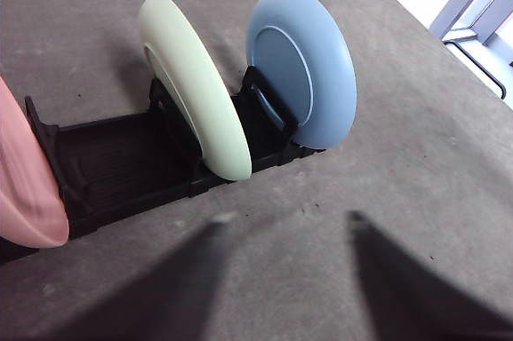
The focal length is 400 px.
Q1. Viewed in portrait after a clockwise quarter-turn, does the black rack at <120, 167> lie toward the top or bottom?
A1. top

Q2. Which way should a virtual pan shift the view, right or left, so that the pink plate at <24, 159> drifts toward the edge?
A2. right

